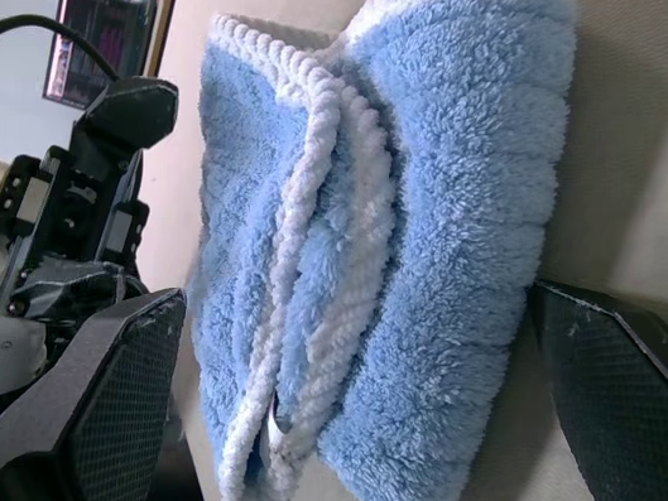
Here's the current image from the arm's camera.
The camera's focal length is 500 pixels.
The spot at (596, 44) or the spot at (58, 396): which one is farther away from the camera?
The spot at (596, 44).
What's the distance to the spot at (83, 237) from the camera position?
~8.3 inches.
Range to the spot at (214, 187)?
~6.2 inches.
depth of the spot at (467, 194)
~3.4 inches.
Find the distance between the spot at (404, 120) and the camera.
~3.8 inches.
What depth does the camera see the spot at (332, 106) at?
~3.9 inches.
